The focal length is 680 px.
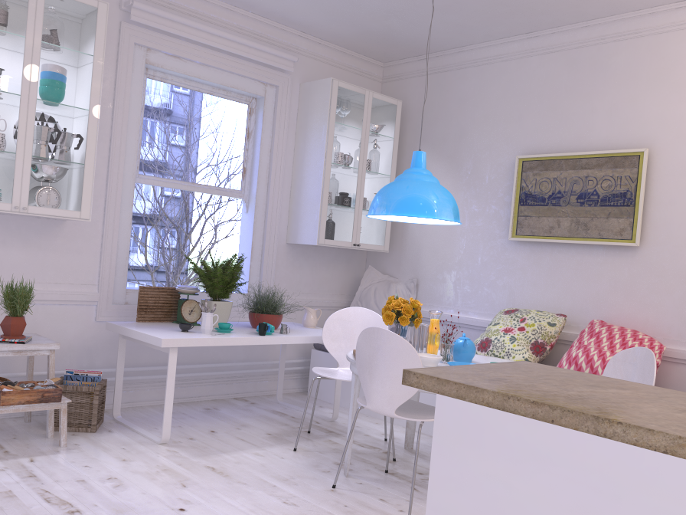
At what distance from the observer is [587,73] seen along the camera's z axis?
476cm

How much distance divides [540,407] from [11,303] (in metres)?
3.11

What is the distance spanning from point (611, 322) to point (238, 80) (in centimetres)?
322

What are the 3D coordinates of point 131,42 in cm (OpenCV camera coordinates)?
(-143, -145, 459)

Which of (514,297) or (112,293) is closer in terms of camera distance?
(112,293)

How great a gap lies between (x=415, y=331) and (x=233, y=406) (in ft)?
5.88

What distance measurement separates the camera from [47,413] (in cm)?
379

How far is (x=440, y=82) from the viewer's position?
5731 millimetres

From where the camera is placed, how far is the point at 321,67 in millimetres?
5735

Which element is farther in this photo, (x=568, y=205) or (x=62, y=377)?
(x=568, y=205)

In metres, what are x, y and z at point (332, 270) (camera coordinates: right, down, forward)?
(-0.09, 0.11, 5.96)

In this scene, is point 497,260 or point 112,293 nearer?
point 112,293

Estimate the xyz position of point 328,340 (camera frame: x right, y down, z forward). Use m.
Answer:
(-0.10, 0.53, 4.36)

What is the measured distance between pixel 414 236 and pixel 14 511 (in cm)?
383

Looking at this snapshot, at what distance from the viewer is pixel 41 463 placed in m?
3.37

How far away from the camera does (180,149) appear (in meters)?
5.05

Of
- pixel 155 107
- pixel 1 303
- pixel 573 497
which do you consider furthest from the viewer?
pixel 155 107

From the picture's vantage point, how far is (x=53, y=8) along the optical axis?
3860 millimetres

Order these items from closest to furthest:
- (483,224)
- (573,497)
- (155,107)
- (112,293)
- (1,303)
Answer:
(573,497) < (1,303) < (112,293) < (155,107) < (483,224)

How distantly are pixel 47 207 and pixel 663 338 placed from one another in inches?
150

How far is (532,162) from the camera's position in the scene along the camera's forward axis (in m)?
4.96

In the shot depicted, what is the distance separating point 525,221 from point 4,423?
12.1 feet

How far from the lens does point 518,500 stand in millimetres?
1678
